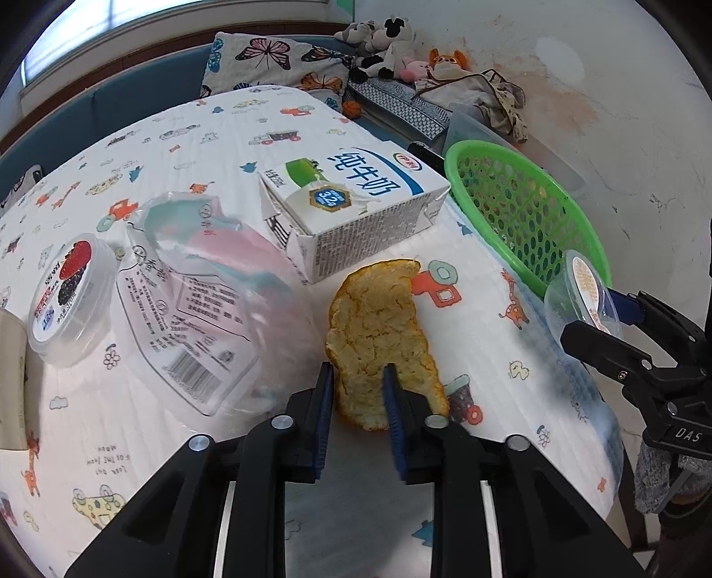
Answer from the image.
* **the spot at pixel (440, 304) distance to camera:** 16.2cm.
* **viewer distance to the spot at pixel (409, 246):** 18.2cm.
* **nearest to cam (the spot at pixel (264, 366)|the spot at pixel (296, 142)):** The spot at pixel (264, 366).
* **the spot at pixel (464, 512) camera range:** 4.4cm.
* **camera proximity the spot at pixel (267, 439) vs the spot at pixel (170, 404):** The spot at pixel (267, 439).
